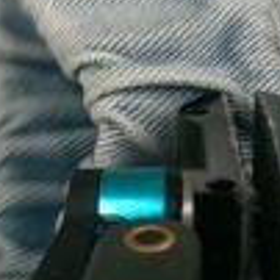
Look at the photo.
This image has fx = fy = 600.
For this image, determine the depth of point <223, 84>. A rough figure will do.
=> 4 in.
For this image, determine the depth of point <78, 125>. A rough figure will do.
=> 5 in.
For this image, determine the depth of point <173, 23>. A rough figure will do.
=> 4 in.
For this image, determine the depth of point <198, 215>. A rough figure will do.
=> 3 in.
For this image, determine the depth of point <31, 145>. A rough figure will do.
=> 5 in.
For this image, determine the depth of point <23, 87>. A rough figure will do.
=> 5 in.
